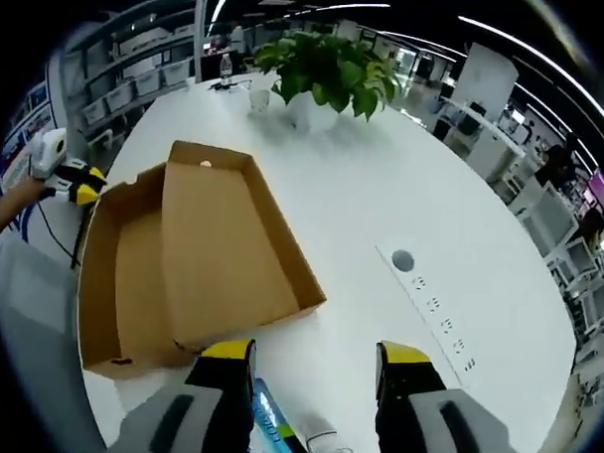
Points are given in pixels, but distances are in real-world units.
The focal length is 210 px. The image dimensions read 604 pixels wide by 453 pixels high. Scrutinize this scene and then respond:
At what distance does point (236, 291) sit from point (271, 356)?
0.288 ft

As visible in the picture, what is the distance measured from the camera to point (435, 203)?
1.353 ft

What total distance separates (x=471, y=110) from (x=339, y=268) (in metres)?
3.644

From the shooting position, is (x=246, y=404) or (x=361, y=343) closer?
(x=246, y=404)

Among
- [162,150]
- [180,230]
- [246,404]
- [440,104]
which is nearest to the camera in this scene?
[246,404]

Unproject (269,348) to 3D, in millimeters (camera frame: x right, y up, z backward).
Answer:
(-40, -143, -217)

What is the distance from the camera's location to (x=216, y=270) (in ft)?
0.706

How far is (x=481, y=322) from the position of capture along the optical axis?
23.5 centimetres

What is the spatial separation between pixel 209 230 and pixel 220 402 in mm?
227

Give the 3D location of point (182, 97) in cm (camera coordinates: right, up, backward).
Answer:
(-66.2, 71.9, -85.8)

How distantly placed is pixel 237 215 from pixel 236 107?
593 mm

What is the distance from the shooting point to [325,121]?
533 millimetres

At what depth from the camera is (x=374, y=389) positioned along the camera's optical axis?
18.5 cm

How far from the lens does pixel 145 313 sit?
21.9 centimetres

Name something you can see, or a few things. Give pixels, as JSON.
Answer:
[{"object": "box", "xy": [121, 277]}, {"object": "blue wipes pack", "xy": [275, 427]}, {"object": "cable port", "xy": [403, 260]}]

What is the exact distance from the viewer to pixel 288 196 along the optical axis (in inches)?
14.88

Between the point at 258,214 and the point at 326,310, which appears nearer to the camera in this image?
the point at 326,310

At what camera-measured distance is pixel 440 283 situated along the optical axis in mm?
283
